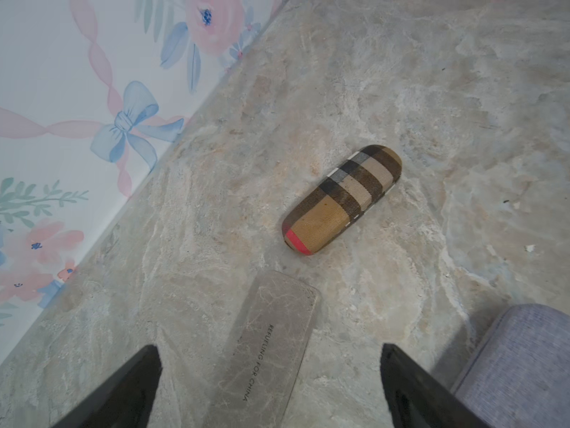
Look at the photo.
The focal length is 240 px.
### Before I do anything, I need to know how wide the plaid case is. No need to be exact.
59 mm

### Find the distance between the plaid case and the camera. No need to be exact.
273 mm

